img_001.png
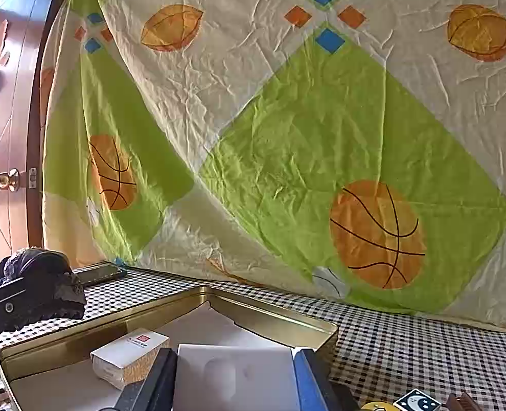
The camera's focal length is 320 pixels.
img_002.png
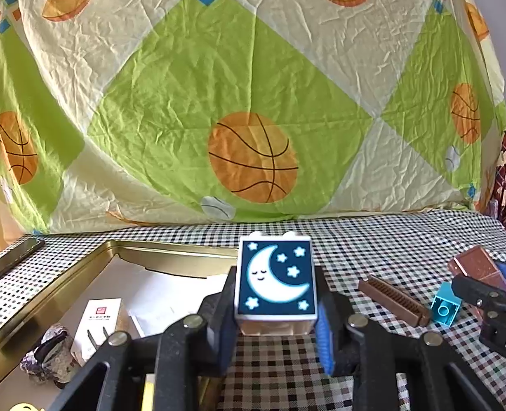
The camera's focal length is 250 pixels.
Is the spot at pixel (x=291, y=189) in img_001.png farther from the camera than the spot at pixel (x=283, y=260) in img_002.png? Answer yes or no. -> Yes
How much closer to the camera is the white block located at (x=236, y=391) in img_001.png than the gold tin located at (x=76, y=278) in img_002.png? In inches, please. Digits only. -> 5.5
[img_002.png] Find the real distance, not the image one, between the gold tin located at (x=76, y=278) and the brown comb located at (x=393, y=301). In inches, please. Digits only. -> 14.2
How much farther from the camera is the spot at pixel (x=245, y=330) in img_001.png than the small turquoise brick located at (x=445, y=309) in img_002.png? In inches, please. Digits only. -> 7.0
